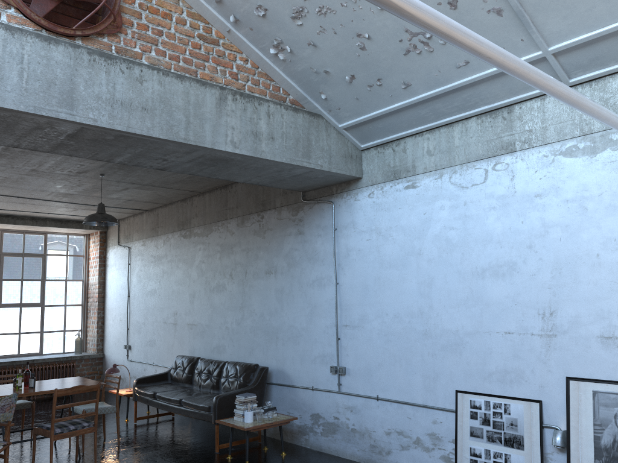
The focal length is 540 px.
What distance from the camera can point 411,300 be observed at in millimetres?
5955

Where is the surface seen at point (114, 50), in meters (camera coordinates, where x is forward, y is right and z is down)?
(4.78, -1.73, -1.61)

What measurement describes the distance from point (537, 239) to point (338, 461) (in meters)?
3.53

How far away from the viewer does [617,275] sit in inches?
174

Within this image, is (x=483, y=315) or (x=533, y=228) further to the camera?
(x=483, y=315)

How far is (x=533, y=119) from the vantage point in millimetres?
5043

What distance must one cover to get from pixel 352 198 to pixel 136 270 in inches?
252

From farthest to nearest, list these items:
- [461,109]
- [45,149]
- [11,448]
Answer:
[11,448] > [461,109] > [45,149]

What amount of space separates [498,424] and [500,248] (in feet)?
5.47

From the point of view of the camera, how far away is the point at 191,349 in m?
9.49

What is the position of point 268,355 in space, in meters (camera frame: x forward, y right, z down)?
(7.81, -0.59, 1.81)

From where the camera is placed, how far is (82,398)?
36.9 ft

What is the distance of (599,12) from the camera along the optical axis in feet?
13.5

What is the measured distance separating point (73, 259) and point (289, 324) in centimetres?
781

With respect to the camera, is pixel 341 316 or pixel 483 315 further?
pixel 341 316

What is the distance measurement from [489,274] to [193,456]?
4.34 metres

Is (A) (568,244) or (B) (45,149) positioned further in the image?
(B) (45,149)

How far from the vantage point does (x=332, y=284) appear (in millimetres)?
6921

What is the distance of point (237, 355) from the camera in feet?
27.6

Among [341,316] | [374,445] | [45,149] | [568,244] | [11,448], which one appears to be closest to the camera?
[568,244]

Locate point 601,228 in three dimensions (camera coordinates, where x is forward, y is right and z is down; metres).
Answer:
(4.53, 2.47, -0.03)

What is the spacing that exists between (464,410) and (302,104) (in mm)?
3751

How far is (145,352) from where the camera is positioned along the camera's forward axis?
1085 cm
